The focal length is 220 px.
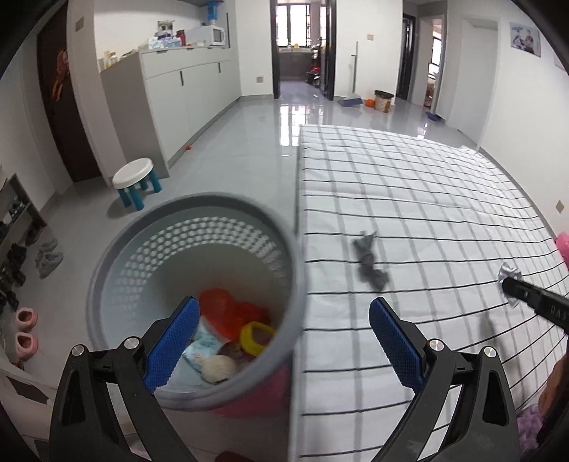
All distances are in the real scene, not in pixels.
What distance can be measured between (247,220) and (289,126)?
1774mm

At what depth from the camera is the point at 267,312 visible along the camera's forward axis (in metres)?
0.387

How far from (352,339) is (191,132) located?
68.83 inches

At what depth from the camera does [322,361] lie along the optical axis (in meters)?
0.162

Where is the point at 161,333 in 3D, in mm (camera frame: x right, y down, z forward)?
(-51, 39, 74)

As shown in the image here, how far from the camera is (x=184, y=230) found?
1.016 feet

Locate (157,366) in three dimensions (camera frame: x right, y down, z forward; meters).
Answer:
(-0.048, 0.048, 0.061)

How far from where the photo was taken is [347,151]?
1.372ft

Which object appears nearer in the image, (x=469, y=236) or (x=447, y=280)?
(x=447, y=280)

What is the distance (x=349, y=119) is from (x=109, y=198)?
229.3 cm

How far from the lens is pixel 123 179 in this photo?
34.44 inches

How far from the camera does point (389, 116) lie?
7.301ft

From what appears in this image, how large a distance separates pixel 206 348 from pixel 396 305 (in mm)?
319

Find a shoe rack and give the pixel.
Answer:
(17,242)

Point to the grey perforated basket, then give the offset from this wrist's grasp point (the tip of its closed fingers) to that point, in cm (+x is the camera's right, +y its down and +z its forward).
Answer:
(120,248), offset (-22.5, -2.0, 10.6)

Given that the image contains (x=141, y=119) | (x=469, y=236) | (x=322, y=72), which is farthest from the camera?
(x=322, y=72)

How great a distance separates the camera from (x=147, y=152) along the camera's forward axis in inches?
42.68

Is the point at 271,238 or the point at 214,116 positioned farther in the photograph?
the point at 214,116

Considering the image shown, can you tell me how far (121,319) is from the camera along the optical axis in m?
0.213
